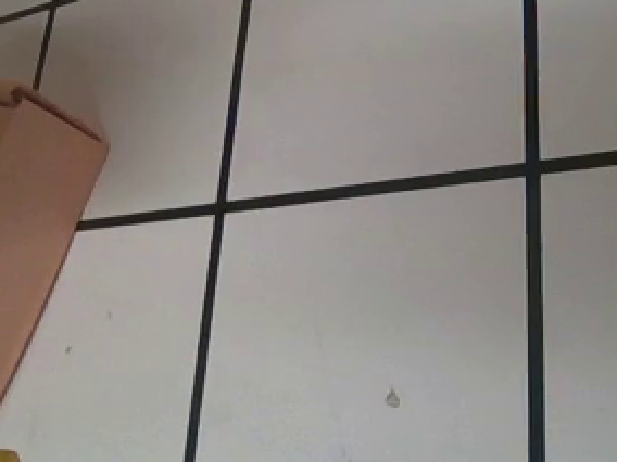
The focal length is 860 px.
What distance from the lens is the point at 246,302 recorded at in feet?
0.834

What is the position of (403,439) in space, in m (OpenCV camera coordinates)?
(0.024, 0.052, 0.217)

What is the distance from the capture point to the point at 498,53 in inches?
9.29

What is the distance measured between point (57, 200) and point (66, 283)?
0.093 ft

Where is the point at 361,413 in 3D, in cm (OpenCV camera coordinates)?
(1.4, 4.7, 22.5)

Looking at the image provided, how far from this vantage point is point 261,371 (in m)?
0.244

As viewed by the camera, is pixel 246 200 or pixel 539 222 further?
pixel 246 200

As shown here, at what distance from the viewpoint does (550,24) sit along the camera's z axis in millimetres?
230

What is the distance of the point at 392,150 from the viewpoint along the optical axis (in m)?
0.244

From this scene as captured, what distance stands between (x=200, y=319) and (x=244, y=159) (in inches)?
2.04

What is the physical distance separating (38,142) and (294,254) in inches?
3.79

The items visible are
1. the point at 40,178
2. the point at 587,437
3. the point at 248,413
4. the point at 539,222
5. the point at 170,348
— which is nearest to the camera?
the point at 587,437

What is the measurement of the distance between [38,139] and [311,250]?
0.101 metres

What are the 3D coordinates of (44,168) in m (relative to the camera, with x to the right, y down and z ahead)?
(-0.087, -0.021, 0.286)

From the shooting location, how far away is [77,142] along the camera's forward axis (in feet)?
0.965

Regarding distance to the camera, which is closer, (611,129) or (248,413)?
(611,129)

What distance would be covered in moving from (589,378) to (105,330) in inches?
6.06

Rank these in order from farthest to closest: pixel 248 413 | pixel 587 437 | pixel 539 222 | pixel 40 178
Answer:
pixel 40 178, pixel 248 413, pixel 539 222, pixel 587 437

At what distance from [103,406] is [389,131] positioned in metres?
0.122

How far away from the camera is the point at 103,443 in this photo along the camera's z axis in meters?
0.266

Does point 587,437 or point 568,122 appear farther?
point 568,122

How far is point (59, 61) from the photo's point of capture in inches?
13.28

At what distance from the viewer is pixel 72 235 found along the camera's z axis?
30.1cm
